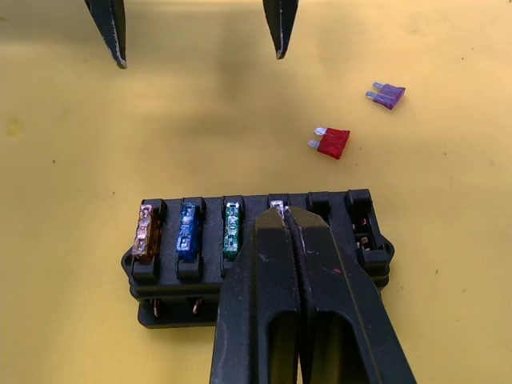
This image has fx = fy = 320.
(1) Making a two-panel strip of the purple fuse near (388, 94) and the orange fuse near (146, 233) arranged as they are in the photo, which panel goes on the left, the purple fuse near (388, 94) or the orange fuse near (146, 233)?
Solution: the orange fuse
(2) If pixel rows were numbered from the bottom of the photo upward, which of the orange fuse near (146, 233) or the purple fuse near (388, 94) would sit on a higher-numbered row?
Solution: the purple fuse
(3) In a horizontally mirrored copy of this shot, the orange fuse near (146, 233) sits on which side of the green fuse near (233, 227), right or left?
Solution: right
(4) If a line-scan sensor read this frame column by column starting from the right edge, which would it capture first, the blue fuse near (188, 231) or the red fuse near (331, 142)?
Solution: the red fuse
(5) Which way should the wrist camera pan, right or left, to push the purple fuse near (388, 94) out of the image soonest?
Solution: left
